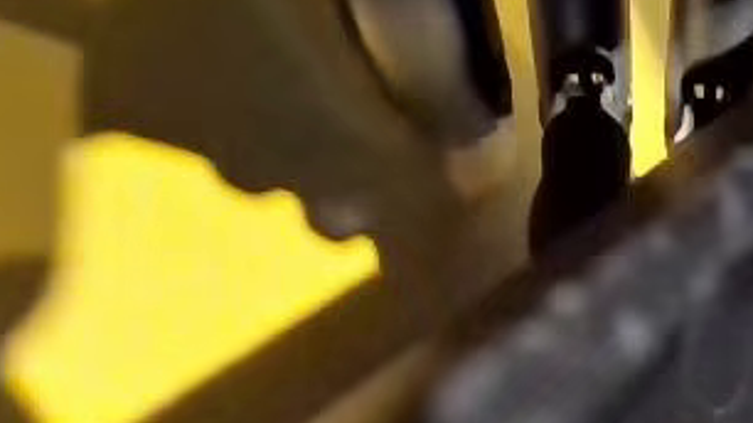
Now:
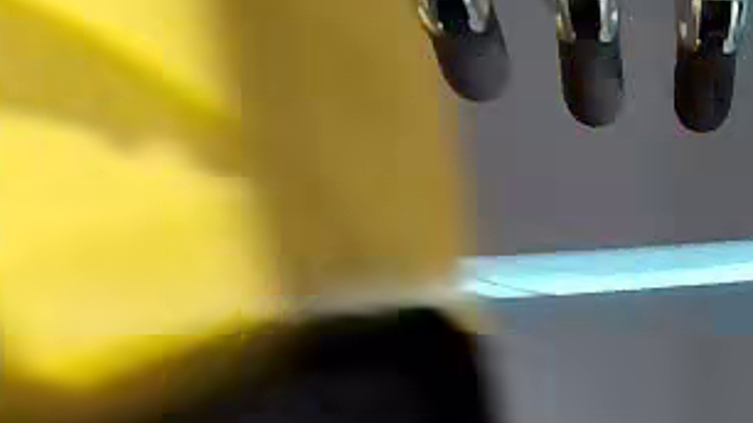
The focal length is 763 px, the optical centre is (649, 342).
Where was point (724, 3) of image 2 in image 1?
moved
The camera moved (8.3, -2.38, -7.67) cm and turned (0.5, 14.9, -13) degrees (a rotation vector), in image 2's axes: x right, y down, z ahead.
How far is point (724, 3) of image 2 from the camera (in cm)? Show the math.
Match in image 1: it moved, so can't triangulate
Estimated depth ≈ 13.1 cm
